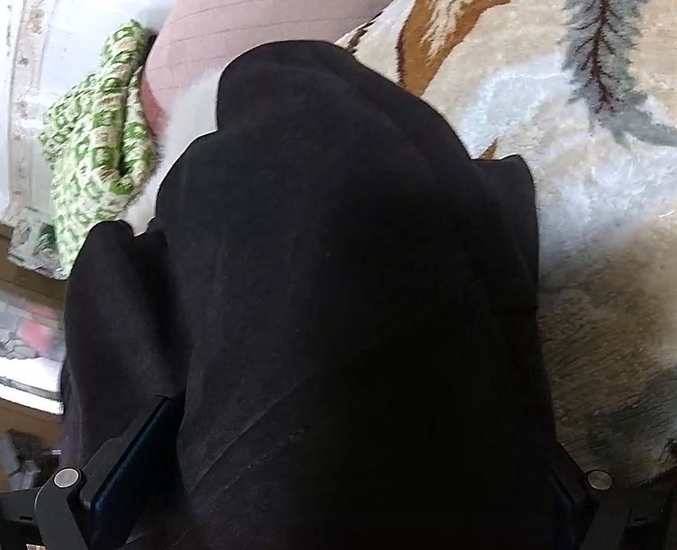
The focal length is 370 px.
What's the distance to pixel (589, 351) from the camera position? Seen from the camera, pixel (589, 351) lies at a depth of 3.2 inches.
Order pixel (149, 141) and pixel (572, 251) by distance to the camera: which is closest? Between pixel (572, 251) and pixel (149, 141), the nearer to the camera turns out to be pixel (572, 251).
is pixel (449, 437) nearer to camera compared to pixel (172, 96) Yep.
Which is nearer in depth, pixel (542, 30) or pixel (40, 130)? Between pixel (542, 30) and pixel (40, 130), the lens is nearest to pixel (542, 30).
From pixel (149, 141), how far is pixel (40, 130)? The 3D distance between pixel (149, 141) and pixel (40, 130) comes to 21.8 inches.
